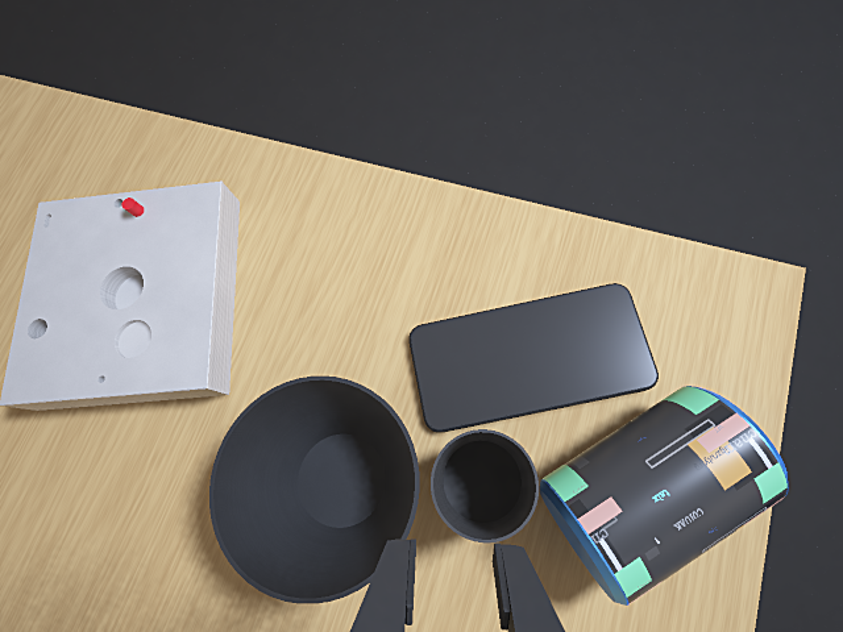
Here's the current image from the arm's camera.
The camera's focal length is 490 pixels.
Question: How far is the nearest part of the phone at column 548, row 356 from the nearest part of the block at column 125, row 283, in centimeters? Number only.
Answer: 13.5

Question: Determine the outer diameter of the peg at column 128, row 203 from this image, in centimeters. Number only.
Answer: 1.0

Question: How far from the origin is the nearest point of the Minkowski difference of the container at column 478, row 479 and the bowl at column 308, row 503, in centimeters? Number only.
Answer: 0.6

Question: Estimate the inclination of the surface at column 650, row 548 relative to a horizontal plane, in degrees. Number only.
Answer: 21

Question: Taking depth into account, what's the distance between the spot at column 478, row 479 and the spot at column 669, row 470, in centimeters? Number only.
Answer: 11.9

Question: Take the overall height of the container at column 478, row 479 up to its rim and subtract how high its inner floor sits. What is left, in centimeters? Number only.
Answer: 6.8

